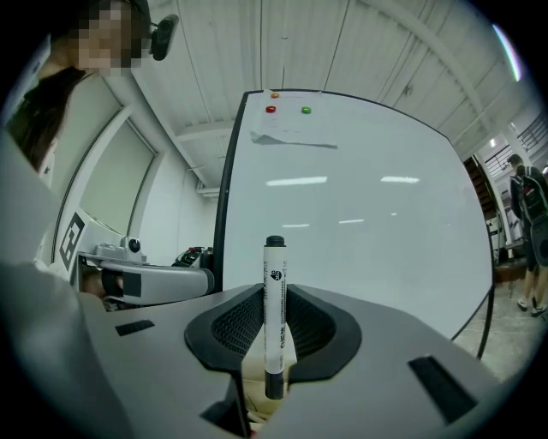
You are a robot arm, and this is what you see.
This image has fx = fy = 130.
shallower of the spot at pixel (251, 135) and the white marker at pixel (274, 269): white marker at pixel (274, 269)
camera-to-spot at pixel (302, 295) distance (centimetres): 8.3
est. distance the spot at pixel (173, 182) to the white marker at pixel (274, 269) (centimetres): 227.8
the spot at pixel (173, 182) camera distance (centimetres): 165.3
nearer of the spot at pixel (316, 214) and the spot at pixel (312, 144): spot at pixel (316, 214)
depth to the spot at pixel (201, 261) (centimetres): 18.7
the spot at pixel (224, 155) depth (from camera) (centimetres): 193.3
